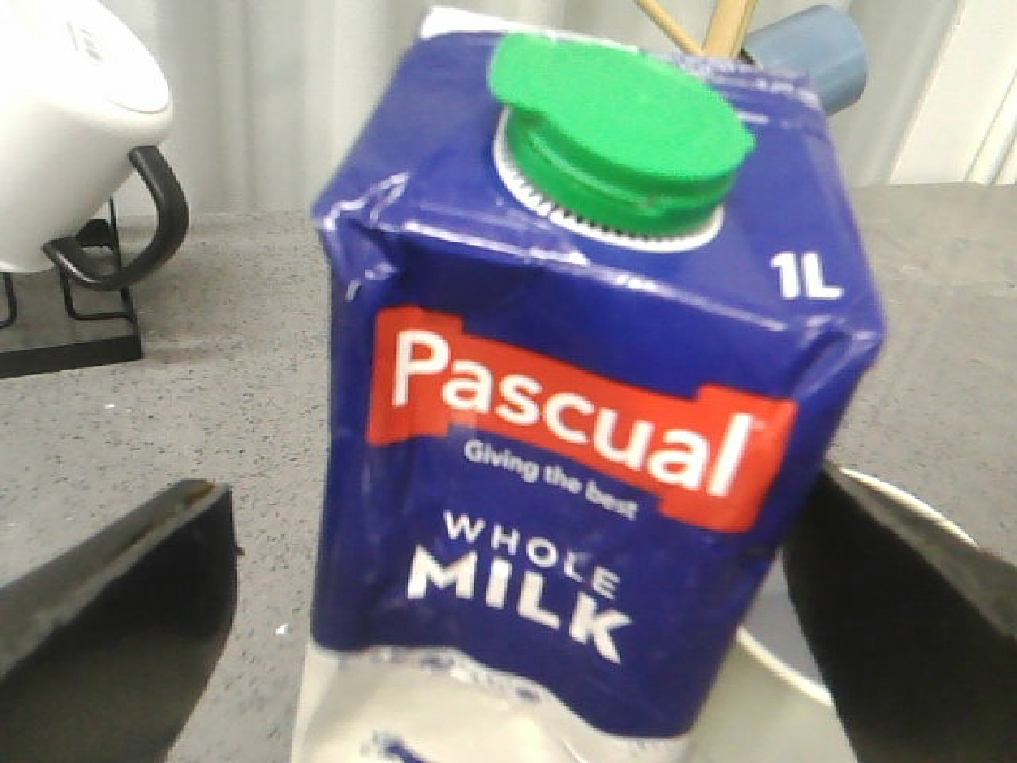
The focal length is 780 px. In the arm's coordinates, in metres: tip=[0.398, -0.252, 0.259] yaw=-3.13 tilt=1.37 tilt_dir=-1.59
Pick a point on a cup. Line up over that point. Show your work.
Cup: at (86, 107)
Where the gripper would land: (506, 572)
Error right in the picture ≈ -0.148 m
Error up in the picture ≈ 0.202 m
Picture right, in the arm's axes = (cos(yaw), sin(yaw)) = (cos(-3.13), sin(-3.13)) = (-1.000, -0.012)
Picture up, in the arm's axes = (-sin(yaw), cos(yaw)) = (0.012, -1.000)
Move = error right × picture right + error up × picture up = -0.148 × (-1.000, -0.012) + 0.202 × (0.012, -1.000) = (0.150, -0.200) m
Target = tip + move = (0.398, -0.252) + (0.150, -0.200) = (0.548, -0.452) m
Length of the move = √(0.150² + (-0.200)²) = 0.250 m
Already lined up (within 0.02 m)? 0.250 ≥ 0.02, so no
